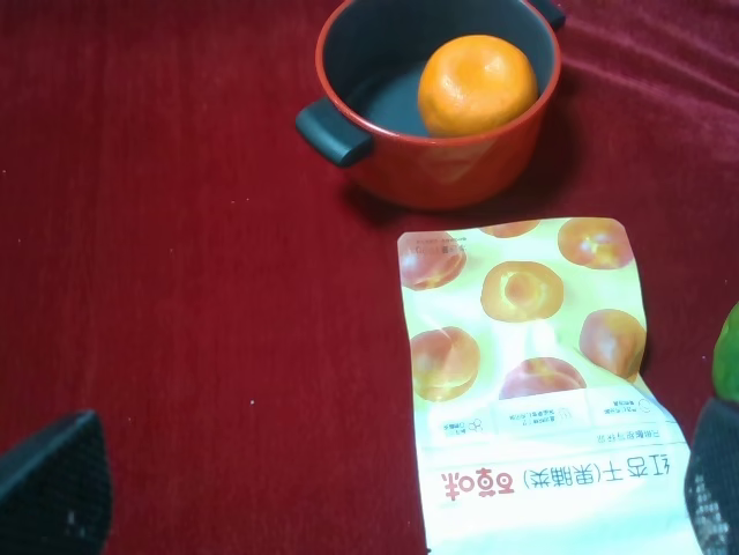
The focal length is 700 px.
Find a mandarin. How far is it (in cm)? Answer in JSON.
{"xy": [476, 84], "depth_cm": 42.2}
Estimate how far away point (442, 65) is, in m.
0.432
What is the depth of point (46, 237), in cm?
44.2
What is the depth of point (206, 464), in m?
0.365
